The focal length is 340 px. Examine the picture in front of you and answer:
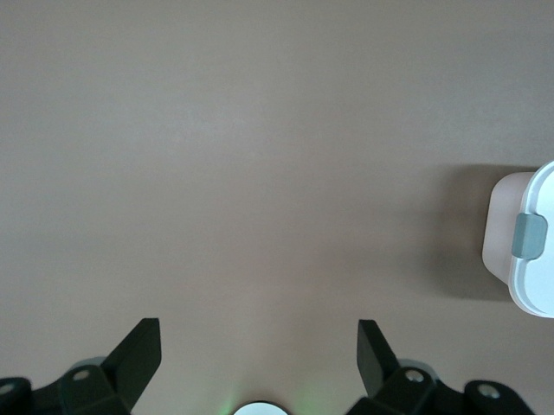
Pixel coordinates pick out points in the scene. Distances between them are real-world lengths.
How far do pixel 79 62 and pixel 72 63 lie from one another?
0.014 m

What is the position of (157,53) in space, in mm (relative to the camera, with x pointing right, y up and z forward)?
(-225, 290, 611)

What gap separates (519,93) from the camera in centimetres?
58.8

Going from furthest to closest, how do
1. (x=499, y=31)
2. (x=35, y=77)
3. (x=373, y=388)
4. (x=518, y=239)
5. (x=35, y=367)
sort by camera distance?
1. (x=35, y=367)
2. (x=35, y=77)
3. (x=499, y=31)
4. (x=518, y=239)
5. (x=373, y=388)

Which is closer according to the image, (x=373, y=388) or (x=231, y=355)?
(x=373, y=388)

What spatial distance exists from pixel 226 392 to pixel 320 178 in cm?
49.4

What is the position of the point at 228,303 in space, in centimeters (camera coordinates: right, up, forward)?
(-10.3, -18.6, 67.8)

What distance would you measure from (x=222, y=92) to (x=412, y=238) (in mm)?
449

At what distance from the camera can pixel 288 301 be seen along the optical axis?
0.670 meters

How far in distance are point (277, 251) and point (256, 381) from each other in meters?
0.288

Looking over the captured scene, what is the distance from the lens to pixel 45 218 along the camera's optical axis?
2.203 ft

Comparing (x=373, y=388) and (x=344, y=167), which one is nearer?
(x=373, y=388)

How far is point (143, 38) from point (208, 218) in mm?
351

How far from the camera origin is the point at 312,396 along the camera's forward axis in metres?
0.700

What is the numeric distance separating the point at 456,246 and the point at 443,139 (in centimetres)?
20.4

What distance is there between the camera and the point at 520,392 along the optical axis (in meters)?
0.672

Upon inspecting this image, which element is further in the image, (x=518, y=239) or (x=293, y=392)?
(x=293, y=392)

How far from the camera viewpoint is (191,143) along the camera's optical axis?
2.075ft

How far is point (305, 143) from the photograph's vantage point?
62.2cm

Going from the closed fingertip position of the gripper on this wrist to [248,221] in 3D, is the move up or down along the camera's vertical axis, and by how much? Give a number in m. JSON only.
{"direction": "up", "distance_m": 0.042}

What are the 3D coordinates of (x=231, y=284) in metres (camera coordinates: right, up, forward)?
(-0.096, -0.146, 0.671)

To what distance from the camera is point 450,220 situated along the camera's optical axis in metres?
0.628

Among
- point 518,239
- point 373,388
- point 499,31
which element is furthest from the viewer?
point 499,31

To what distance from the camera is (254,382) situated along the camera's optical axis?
2.303ft

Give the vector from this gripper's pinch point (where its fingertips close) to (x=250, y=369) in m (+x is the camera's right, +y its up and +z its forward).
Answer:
(-0.050, -0.269, 0.534)

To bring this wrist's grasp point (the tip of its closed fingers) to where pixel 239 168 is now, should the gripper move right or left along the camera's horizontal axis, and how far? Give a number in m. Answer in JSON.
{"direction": "left", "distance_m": 0.066}

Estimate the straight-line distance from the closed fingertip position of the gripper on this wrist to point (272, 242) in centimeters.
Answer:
49.0
